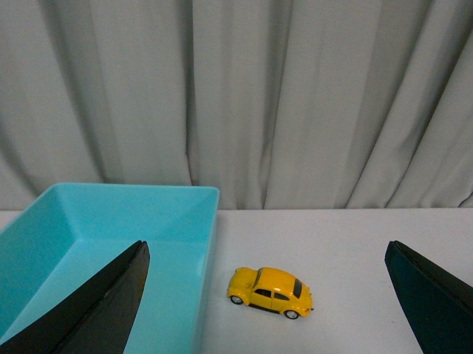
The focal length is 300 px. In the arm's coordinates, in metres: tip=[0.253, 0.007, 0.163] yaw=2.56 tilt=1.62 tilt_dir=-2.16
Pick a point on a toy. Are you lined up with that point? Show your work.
Toy: at (270, 291)
Where the gripper would land if lowered vertically: below the image
Gap right in the image ≈ 0.037 m
Gap up in the image ≈ 0.168 m
Image right, in the arm's axes = (cos(yaw), sin(yaw)) = (cos(2.56), sin(2.56)) = (-0.836, 0.549)
Image up, in the arm's axes = (-sin(yaw), cos(yaw)) = (-0.549, -0.836)
Move = gap right × image right + gap up × image up = 0.037 × (-0.836, 0.549) + 0.168 × (-0.549, -0.836) = (-0.123, -0.120) m
New position = tip + move = (0.253, 0.007) + (-0.123, -0.120) = (0.130, -0.113) m
Length of the move = √((-0.123)² + (-0.120)²) = 0.172 m
Lined up (within 0.02 m)? 0.172 ≥ 0.02, so no
